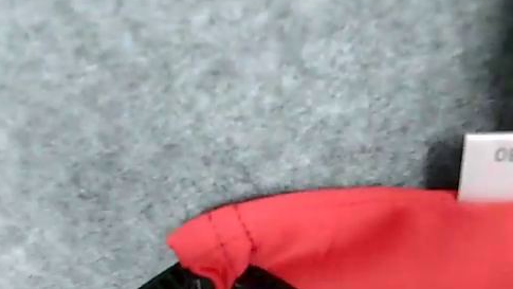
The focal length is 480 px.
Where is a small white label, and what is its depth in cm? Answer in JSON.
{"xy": [504, 165], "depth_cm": 10.1}
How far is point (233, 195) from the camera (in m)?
0.106
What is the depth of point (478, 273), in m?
0.113
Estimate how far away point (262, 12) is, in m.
0.087
